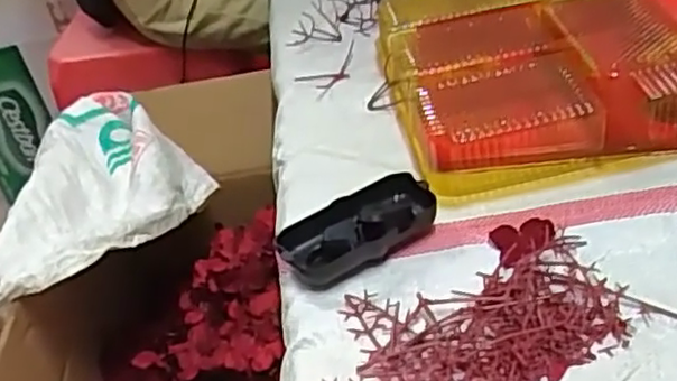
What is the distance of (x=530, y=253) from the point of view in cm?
47.6

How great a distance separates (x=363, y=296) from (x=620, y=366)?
158mm

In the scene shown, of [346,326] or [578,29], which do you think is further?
[578,29]

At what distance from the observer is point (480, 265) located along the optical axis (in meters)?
0.49

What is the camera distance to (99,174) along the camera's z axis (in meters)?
0.85

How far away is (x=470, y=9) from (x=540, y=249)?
300 mm

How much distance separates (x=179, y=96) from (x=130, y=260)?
0.25 meters

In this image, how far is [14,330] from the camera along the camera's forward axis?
68.3 cm

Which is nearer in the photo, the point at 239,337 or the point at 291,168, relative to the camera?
the point at 291,168

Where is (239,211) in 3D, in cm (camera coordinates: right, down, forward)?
(-13.1, 2.8, 102.4)

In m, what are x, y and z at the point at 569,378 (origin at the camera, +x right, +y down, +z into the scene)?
(0.128, 0.104, 0.417)

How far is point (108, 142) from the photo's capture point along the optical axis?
0.93 m

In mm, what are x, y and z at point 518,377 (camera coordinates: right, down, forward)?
(100, 103, 419)

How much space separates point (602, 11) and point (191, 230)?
0.66 meters

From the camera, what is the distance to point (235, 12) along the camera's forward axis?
1.08 meters

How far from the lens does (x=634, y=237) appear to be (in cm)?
49.6

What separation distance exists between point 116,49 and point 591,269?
2.878ft

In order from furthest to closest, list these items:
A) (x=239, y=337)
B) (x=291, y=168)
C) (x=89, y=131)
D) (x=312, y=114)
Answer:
1. (x=89, y=131)
2. (x=239, y=337)
3. (x=312, y=114)
4. (x=291, y=168)

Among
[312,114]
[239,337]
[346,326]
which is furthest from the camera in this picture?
[239,337]

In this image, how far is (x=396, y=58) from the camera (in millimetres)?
653

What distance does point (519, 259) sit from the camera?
0.47m

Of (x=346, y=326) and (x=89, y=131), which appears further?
(x=89, y=131)

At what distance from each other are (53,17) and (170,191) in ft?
2.58
